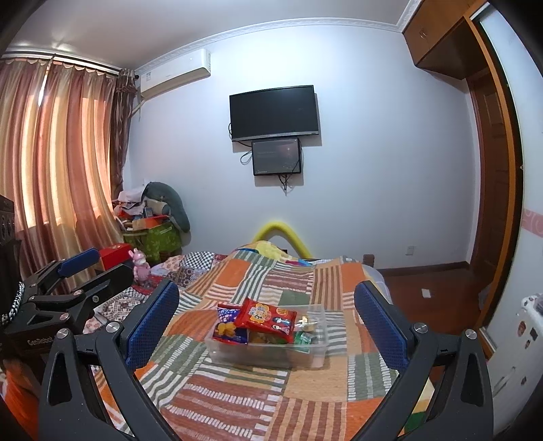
I'd like the distance from the camera to the yellow curved rail at x=291, y=234. Give it in metres. Just the number.
Answer: 1.80
is point x=280, y=367 further away than 0.2 m from cam
Answer: yes
I'd like to know which is nearer the camera: the green bag at x=152, y=237 or point x=224, y=240.
Answer: green bag at x=152, y=237
How far is the green bag at x=152, y=237 away from the yellow curved rail at x=291, y=234? Give it in metres. Just the number.
Answer: 1.22
Tell me how much more distant point x=424, y=305 is than point x=241, y=332. Give it in metres. Just the number.
Answer: 0.81
